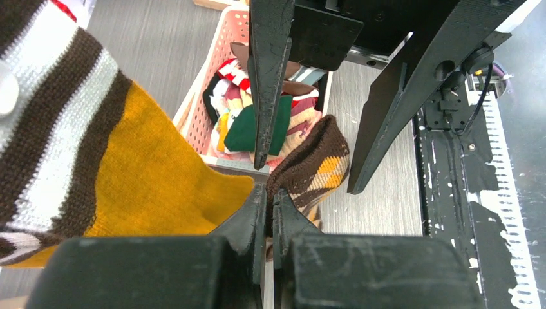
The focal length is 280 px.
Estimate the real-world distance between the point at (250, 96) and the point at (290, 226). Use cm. 38.9
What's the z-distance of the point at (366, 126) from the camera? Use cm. 16.3
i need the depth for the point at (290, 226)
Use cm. 8.6
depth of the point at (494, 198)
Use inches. 16.3
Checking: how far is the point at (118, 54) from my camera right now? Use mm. 611
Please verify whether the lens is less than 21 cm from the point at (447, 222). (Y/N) N
